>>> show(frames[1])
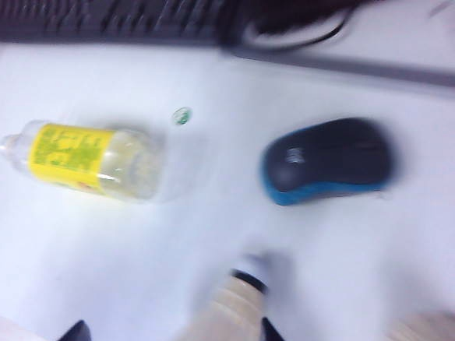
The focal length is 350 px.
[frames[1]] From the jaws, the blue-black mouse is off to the right as seen in the photo.
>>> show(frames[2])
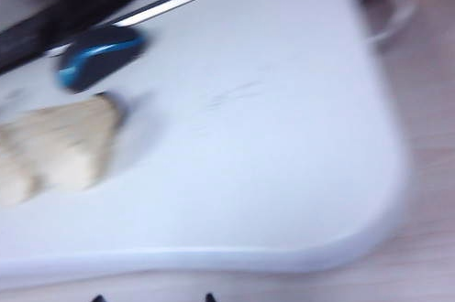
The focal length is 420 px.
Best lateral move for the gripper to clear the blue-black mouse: right.
